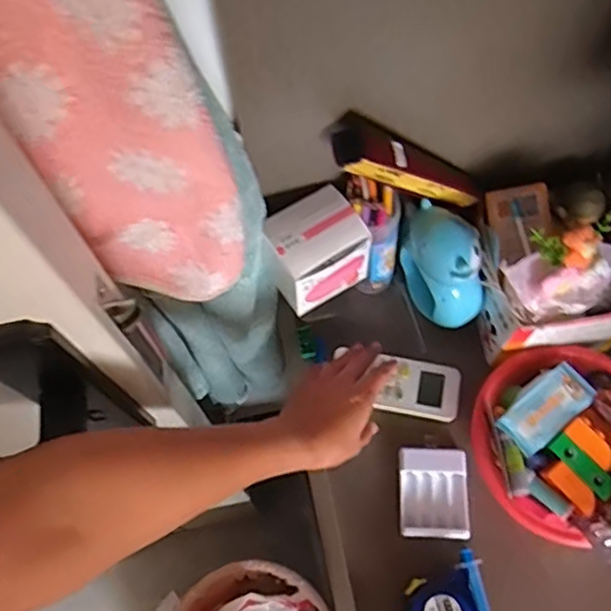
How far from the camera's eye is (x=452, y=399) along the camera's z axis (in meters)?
0.621

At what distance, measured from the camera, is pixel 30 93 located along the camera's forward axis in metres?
0.311

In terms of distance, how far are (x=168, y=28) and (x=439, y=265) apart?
0.331 metres

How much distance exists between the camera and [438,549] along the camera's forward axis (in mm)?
592

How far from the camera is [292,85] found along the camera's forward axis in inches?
17.68

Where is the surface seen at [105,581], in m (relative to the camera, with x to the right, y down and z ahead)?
(-0.381, 0.526, 1.193)

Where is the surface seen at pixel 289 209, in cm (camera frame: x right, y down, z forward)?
(-1.4, -8.4, 55.1)

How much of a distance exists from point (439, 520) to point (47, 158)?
450mm

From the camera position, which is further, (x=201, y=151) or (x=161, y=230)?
(x=161, y=230)

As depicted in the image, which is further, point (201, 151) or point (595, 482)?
point (595, 482)

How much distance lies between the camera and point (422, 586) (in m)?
0.545

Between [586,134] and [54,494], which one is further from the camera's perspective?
[586,134]

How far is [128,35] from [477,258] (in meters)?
0.365

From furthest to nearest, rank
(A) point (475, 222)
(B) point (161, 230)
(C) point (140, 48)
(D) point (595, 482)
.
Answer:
(A) point (475, 222), (D) point (595, 482), (B) point (161, 230), (C) point (140, 48)

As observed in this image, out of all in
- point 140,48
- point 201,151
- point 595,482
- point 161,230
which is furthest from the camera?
point 595,482

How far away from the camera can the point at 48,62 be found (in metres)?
0.305

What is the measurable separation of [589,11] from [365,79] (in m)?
0.166

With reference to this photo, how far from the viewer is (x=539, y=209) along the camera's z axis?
1.866 feet

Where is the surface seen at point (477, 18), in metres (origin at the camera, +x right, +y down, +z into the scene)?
(0.120, -0.200, 0.436)

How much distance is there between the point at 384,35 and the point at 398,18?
0.014 meters

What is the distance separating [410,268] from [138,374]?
319 millimetres

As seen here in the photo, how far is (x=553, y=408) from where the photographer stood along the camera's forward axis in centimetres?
55.8

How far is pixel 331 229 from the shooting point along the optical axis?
0.534 m
